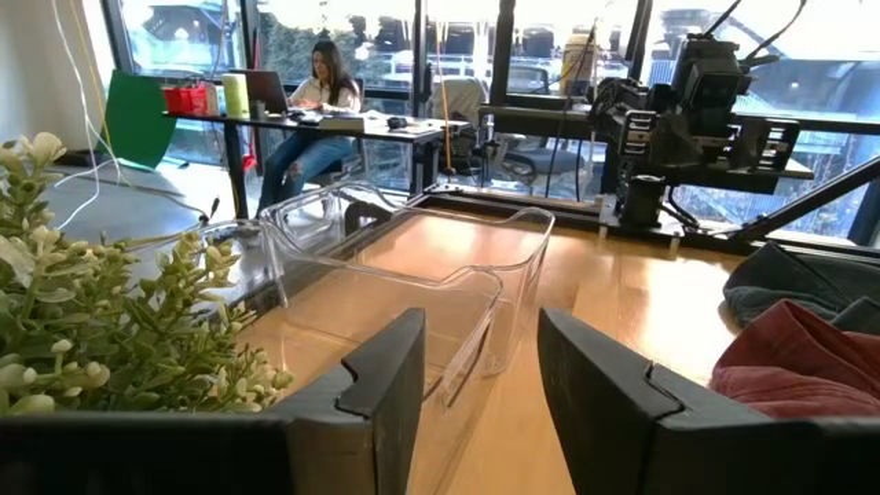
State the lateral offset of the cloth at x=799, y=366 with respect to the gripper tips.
10.0in to the right.

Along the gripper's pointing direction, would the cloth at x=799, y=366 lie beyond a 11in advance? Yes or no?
No.

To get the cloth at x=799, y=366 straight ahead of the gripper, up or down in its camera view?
Down.

